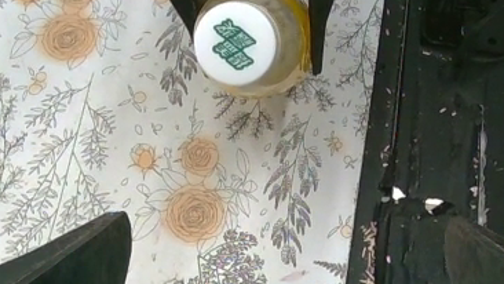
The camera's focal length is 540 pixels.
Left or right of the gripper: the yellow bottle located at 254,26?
The answer is left.
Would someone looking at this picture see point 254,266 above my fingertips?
No.
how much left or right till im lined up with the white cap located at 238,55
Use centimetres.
Approximately 1.8 centimetres left.
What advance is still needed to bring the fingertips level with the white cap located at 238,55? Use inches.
2.7 inches ahead.
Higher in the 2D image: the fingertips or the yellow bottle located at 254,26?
In the 2D image, the yellow bottle located at 254,26 appears higher than the fingertips.
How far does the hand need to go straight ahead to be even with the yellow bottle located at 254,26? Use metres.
Something like 0.074 metres.
